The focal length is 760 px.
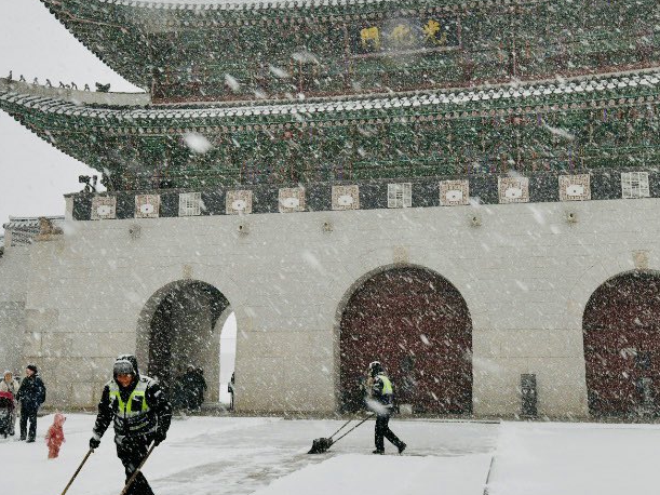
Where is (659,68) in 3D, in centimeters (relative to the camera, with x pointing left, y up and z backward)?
(-667, 364, -1567)

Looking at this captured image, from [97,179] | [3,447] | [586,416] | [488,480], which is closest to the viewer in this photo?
[488,480]

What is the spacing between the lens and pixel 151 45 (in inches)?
729

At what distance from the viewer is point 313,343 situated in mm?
16517

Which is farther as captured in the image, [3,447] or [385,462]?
[3,447]

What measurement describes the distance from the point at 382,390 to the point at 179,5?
1120 centimetres

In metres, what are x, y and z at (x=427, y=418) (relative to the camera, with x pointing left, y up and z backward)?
(-2.05, -3.63, -16.48)

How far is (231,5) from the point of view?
17.6 meters

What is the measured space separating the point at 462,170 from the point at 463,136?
744mm

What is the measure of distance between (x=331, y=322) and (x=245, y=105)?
5201 mm

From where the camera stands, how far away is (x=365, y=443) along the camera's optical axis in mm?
11895

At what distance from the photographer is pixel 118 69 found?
65.0 ft

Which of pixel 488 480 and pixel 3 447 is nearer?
pixel 488 480

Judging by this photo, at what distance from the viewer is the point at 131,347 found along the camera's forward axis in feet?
55.7

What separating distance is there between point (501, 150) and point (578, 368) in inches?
187

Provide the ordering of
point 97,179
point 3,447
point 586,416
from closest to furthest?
point 3,447, point 586,416, point 97,179

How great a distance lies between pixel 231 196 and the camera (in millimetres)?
17213

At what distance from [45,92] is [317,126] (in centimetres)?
650

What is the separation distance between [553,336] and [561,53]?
6322 millimetres

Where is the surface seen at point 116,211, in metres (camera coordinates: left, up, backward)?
(4.99, 0.85, -17.62)

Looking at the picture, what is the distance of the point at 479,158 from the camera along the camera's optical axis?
16.6 m

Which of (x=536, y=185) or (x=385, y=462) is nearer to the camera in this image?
(x=385, y=462)

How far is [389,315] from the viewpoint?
17.6 metres
